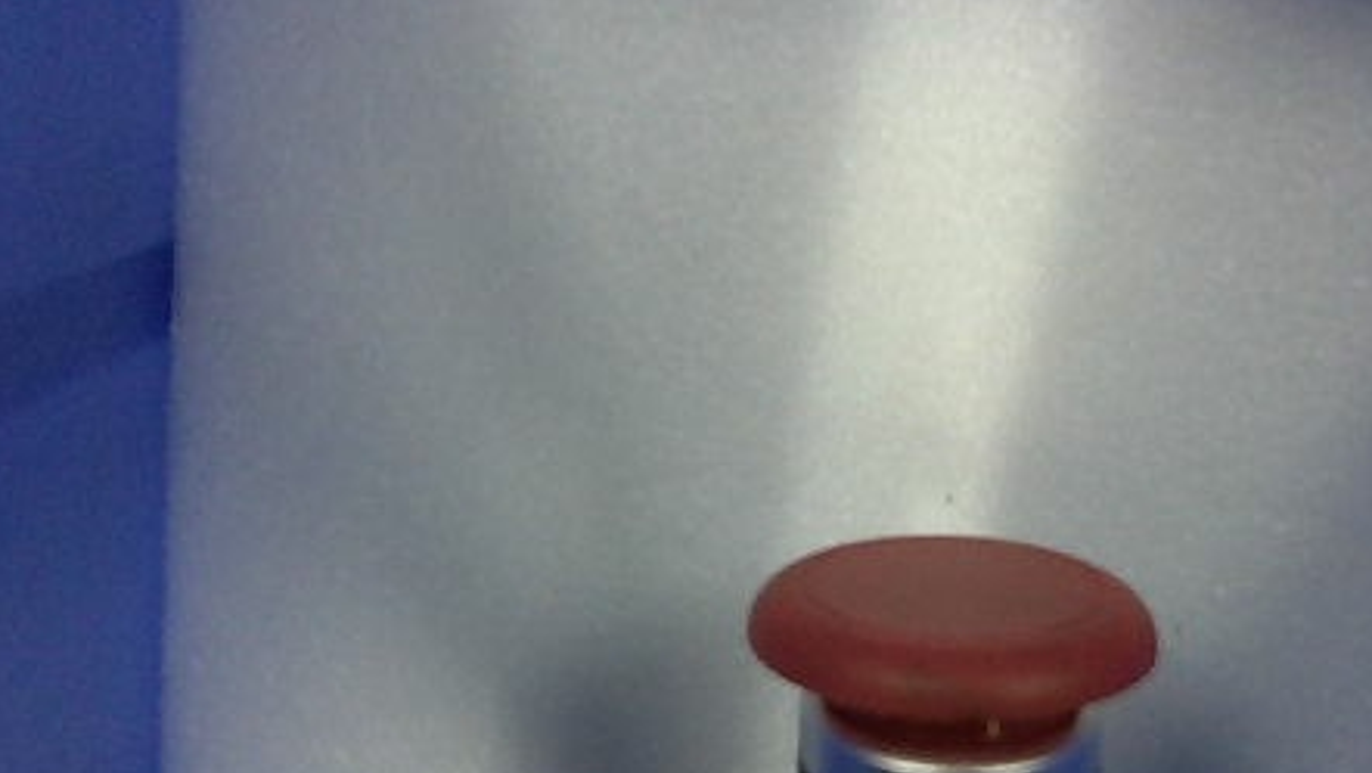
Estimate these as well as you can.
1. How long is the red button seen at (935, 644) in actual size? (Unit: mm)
40
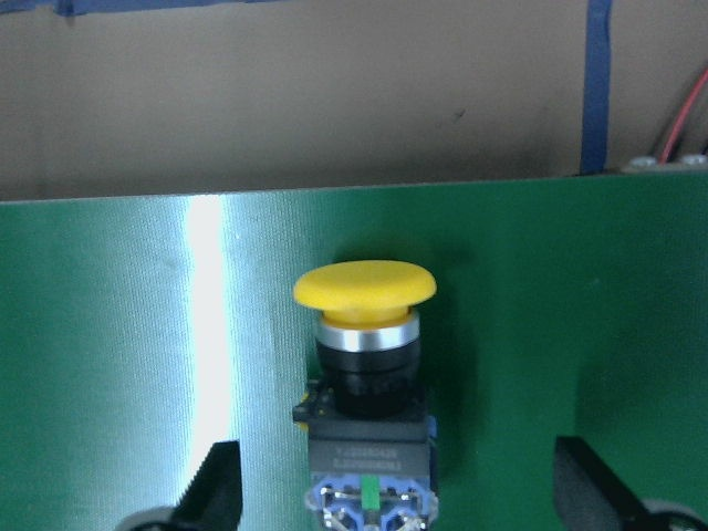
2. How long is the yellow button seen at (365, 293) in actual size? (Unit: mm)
39
